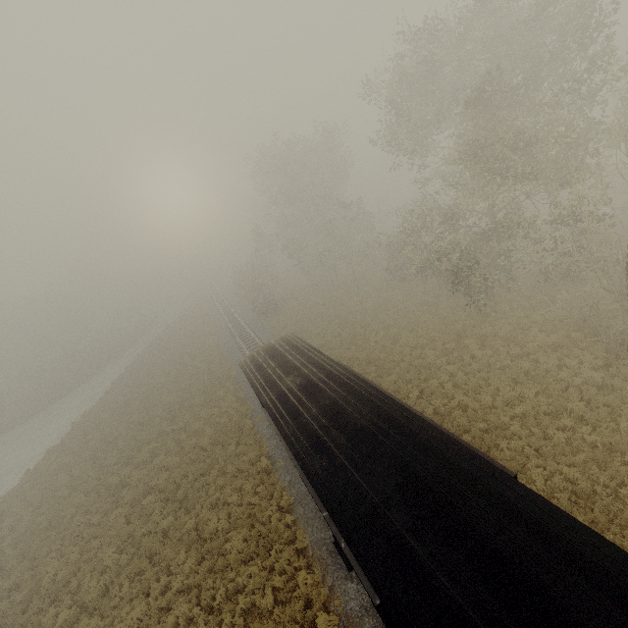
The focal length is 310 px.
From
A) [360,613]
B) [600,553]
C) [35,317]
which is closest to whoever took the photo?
[600,553]

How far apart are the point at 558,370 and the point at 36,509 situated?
3349cm

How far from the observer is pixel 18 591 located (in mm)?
16000

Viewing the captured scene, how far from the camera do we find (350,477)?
7.68 metres

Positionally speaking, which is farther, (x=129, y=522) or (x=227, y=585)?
(x=129, y=522)

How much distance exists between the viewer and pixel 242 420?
21484 mm

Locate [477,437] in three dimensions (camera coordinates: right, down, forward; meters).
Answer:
(7.04, 5.31, 13.54)

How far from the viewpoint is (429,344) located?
21109 mm

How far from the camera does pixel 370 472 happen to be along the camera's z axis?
7480 millimetres

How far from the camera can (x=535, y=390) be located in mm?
14195

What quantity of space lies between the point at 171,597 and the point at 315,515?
648 cm

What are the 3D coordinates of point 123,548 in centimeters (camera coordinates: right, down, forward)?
(-945, 1159, 1555)

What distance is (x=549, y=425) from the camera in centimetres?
1248

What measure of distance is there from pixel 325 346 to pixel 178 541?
52.8 ft

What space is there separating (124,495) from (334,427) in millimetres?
17280

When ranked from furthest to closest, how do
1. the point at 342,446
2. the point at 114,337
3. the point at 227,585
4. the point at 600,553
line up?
1. the point at 114,337
2. the point at 227,585
3. the point at 342,446
4. the point at 600,553

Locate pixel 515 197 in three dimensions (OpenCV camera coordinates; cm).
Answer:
(1397, -805, 2175)

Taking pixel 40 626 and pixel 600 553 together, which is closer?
pixel 600 553

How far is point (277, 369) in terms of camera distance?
1413 centimetres

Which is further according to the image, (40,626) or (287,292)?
(287,292)

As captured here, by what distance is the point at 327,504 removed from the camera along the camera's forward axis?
24.4 ft
